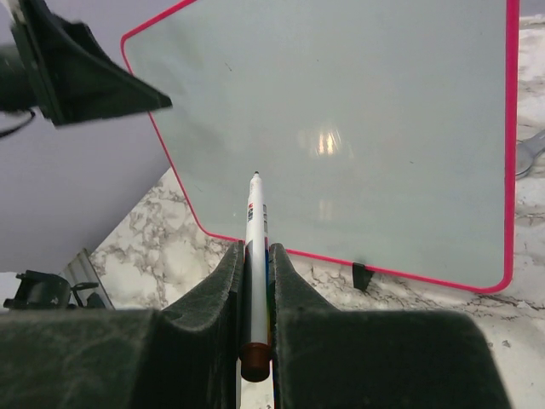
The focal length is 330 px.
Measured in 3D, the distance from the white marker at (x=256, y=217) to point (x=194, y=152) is 12.0 inches.
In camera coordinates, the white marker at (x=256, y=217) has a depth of 6.3 inches.
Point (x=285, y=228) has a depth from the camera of 16.3 inches.
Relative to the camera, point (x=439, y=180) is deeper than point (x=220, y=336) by 8.6 inches.
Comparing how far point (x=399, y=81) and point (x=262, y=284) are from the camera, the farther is point (x=399, y=81).
